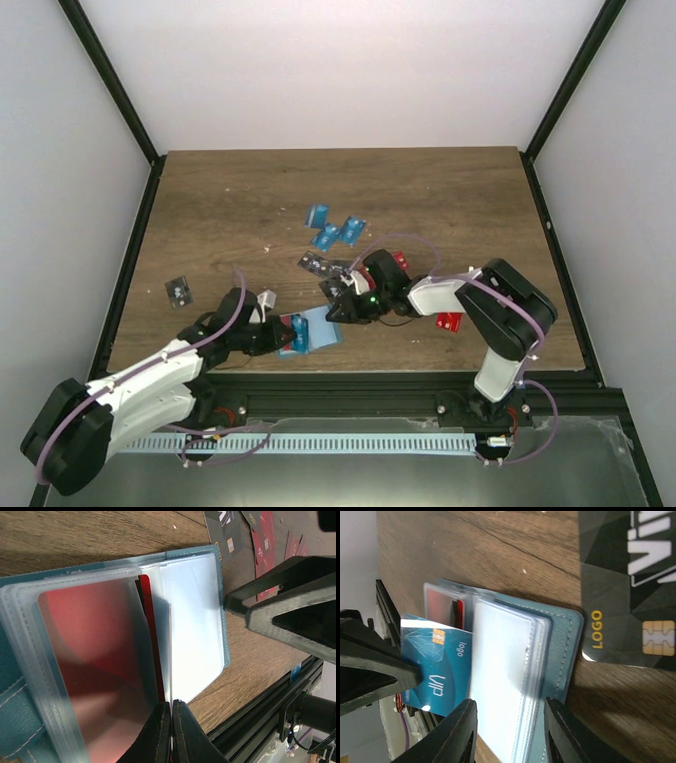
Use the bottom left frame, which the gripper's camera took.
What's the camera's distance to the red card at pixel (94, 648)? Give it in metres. 0.083 m.
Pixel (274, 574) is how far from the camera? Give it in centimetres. 16.3 cm.
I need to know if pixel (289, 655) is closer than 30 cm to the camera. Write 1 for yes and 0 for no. 0
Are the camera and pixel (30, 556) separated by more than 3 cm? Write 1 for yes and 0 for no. 1
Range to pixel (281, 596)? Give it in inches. 5.2 in.
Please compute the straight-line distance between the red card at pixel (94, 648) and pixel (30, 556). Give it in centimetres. 4.3 cm.
